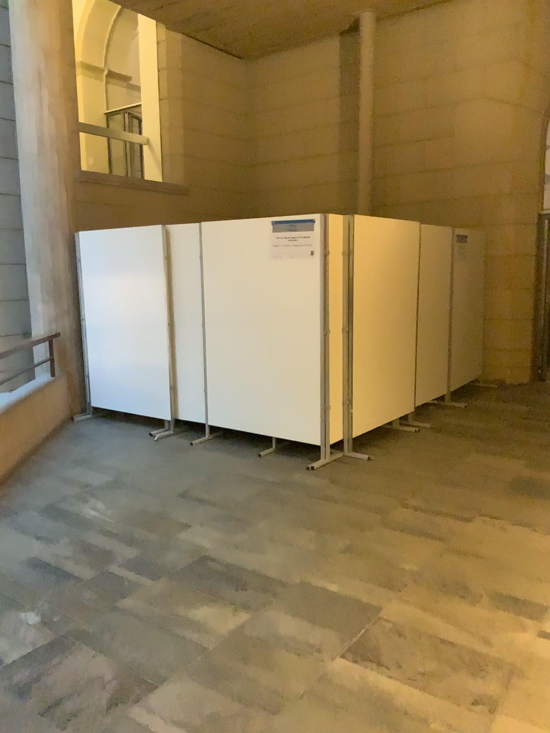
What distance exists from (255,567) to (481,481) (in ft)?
6.35

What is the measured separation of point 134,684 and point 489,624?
1.47 m

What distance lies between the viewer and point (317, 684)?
87.7 inches

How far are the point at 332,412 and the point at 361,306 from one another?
877mm

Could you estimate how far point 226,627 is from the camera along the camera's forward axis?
2.60 metres

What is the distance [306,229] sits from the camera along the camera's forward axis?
4660 mm

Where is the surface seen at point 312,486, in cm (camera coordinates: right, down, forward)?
(27, 90, 428)

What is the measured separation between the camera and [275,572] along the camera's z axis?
10.0ft

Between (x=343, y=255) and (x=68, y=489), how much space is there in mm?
2638

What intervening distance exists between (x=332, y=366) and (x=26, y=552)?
2492 millimetres

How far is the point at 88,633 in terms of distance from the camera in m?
2.58

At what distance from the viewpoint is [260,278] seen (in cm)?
493

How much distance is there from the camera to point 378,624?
2596 mm

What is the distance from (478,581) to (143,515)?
6.58ft

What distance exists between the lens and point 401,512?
3.78 m

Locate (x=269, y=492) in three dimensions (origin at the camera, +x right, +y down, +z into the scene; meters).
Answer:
(-0.03, 0.92, 4.19)

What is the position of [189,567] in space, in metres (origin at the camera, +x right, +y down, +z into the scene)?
(-0.44, 1.08, 3.14)

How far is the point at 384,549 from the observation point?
10.8 feet
